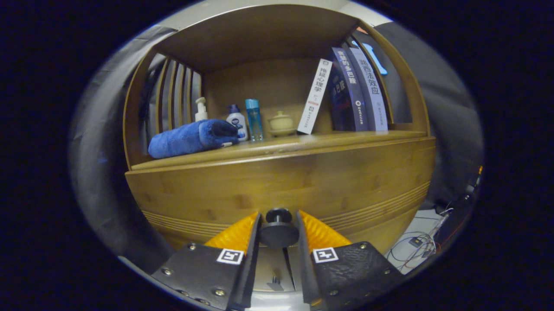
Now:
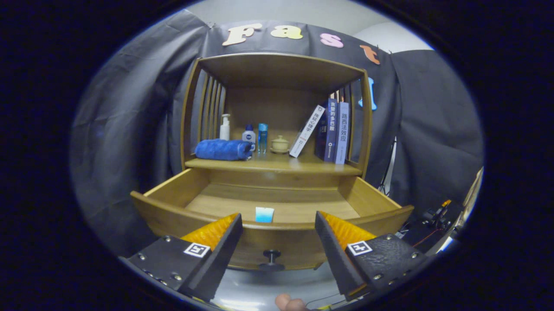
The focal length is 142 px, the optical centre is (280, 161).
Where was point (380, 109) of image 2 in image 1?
[391, 74]
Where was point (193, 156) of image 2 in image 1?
[148, 157]
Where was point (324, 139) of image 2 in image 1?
[346, 99]
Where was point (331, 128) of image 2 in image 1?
[352, 81]
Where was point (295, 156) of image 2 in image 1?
[307, 132]
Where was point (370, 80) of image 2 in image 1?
[368, 46]
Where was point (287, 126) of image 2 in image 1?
[287, 101]
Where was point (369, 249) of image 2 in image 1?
on the gripper
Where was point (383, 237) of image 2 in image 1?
on the gripper
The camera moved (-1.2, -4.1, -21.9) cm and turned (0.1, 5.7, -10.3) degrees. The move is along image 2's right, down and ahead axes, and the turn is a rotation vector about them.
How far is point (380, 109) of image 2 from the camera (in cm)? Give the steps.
Match in image 1: (391, 74)
Lens distortion: too large to triangulate
Depth ≈ 72.5 cm
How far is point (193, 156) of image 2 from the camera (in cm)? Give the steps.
Match in image 1: (148, 157)
Lens distortion: too large to triangulate
Depth ≈ 39.1 cm
